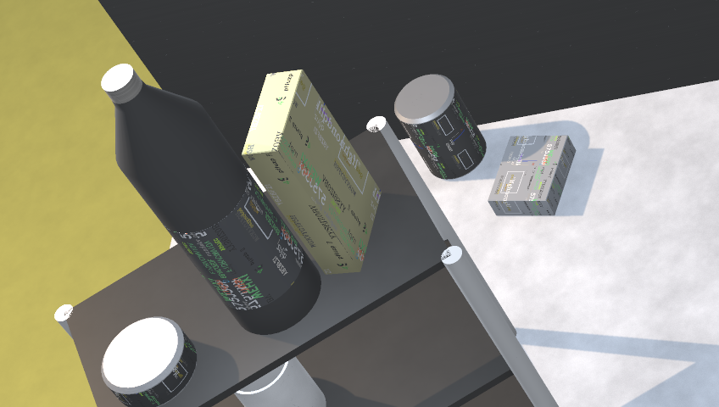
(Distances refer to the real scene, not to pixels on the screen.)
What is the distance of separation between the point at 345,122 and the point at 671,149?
483mm

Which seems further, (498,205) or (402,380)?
(498,205)

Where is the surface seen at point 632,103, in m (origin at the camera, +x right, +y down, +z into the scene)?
(0.313, -0.115, 2.468)

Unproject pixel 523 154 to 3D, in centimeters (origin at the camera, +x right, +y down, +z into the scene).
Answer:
(18.6, -5.5, 244.6)

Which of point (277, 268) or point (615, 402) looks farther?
point (615, 402)

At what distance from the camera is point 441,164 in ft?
8.15

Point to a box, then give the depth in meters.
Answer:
(532, 175), 2.420 meters

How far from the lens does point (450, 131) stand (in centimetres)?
245.1

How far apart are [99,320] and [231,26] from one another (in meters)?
0.63

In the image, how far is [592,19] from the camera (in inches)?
98.96

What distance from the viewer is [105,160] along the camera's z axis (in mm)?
4262

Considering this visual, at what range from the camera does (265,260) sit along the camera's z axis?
6.246ft

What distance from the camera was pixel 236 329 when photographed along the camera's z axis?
198.8 cm

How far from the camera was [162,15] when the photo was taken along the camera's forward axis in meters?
2.60

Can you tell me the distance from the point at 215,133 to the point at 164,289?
0.908 ft

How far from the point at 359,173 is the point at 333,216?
7.0 centimetres

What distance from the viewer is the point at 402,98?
2465 mm
